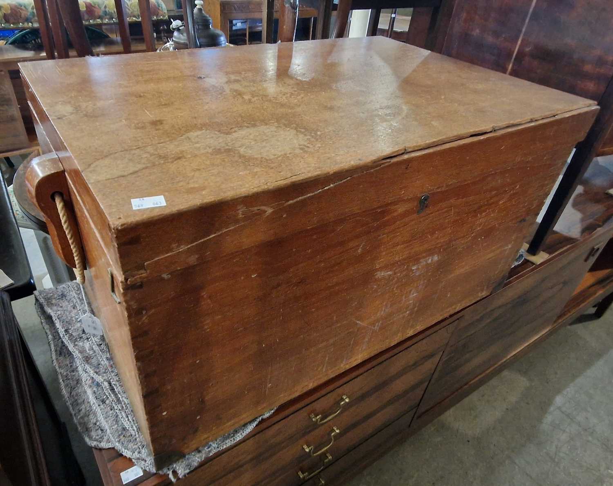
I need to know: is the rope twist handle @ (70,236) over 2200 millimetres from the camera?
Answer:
no
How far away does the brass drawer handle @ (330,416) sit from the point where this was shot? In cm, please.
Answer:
124.8 centimetres
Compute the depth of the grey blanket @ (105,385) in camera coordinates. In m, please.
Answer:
1.102 metres
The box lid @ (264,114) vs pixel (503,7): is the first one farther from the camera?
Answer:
no
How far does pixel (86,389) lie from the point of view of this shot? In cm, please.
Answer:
110.5 centimetres
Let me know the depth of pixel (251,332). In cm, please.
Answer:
90.5 centimetres
